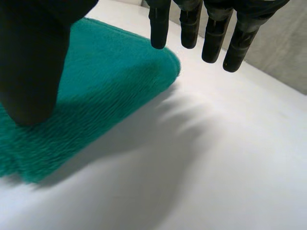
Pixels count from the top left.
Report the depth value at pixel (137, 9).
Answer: 71.9 centimetres
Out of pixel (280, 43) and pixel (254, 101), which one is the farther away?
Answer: pixel (280, 43)
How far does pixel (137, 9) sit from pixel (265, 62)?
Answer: 49.1 centimetres
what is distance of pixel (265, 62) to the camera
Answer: 55.3 centimetres
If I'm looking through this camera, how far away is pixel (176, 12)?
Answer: 71.8 centimetres
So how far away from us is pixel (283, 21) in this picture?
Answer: 50.3 centimetres
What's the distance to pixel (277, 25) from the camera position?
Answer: 51.2 centimetres
